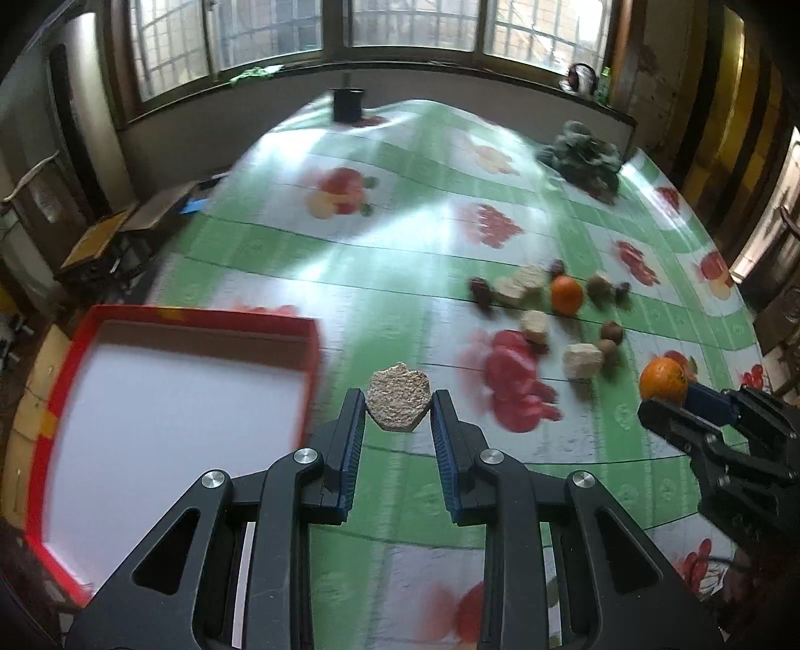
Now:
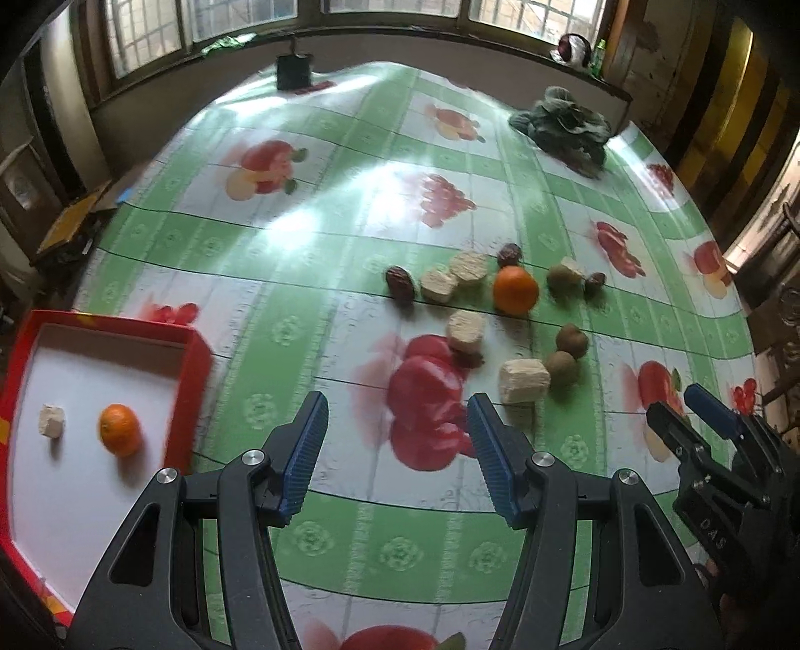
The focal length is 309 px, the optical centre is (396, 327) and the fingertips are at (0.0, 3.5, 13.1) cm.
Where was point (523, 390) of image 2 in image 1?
[586, 366]
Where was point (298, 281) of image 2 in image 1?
[392, 288]
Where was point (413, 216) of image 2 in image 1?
[476, 238]
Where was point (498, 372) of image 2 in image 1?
[562, 356]
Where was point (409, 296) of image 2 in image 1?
[488, 300]
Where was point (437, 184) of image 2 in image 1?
[489, 212]
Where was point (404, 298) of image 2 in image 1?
[484, 301]
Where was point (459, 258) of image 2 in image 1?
[522, 271]
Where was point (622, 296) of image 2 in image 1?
[644, 300]
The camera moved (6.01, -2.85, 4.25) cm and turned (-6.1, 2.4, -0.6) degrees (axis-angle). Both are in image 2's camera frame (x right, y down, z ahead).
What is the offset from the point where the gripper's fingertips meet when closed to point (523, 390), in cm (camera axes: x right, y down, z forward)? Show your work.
Same point in image 1: (586, 366)
Lens distortion: significant, but it mostly cancels in the depth
Corrected for the turn = (586, 366) rotated by (6.1, -2.4, 0.6) degrees = (567, 334)
Parallax in y = 334 - 390 = -56 px
Pixels from centre = 334 - 327 = 7 px
Depth = (focal length * move down - pixels from centre * move ahead) / parallax = (309 * (-2.85) - 7 * 4.25) / (-56) = (-880.65 - 29.75) / (-56) = -910.4 / (-56) = 16.3 cm
Right of the camera ≈ 7.3 cm
Down from the camera ≈ 3.6 cm
From the fingertips = (right, down, depth) - fingertips = (7.3, 3.6, 16.3) - (0.0, 3.5, 13.1) = (7.3, 0.1, 3.2) cm
Would the fingertips close on that exact spot? no
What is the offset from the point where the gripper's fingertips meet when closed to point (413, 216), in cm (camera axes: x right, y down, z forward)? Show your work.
Same point in image 1: (476, 238)
Lens distortion: too large to triangulate
Depth ≈ 26.8 cm
Right of the camera ≈ 1.6 cm
Down from the camera ≈ -10.0 cm
From the fingertips = (right, down, depth) - fingertips = (1.6, -10.0, 26.8) - (0.0, 3.5, 13.1) = (1.6, -13.5, 13.7) cm
Would the fingertips close on that exact spot? no
